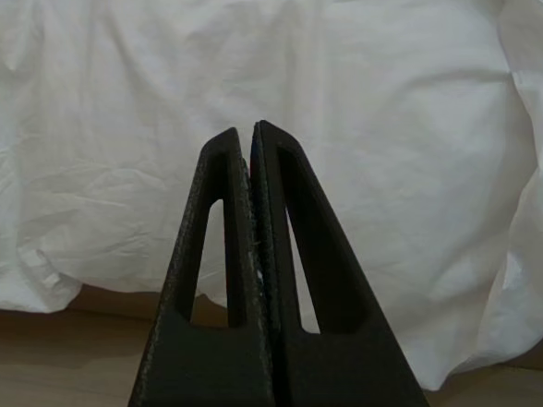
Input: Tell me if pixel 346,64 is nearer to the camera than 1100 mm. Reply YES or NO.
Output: YES
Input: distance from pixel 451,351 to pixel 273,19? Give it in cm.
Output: 31.5 cm
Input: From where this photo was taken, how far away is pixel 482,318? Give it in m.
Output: 0.495 m
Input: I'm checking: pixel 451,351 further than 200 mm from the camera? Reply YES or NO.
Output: YES
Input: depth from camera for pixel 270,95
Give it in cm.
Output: 50.0 cm
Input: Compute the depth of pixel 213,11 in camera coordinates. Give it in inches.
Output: 18.6 in
